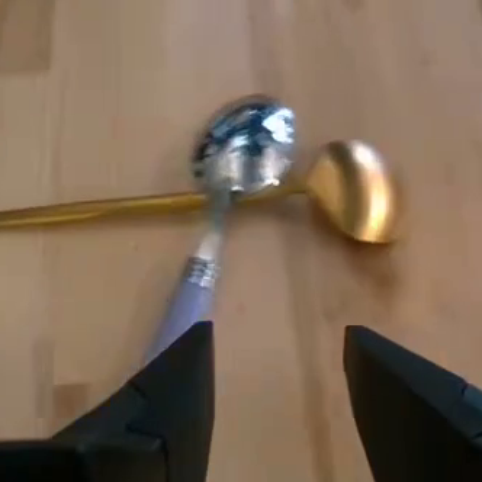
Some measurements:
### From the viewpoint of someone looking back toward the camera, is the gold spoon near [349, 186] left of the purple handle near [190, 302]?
Yes

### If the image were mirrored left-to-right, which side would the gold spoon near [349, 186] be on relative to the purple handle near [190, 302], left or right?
Left

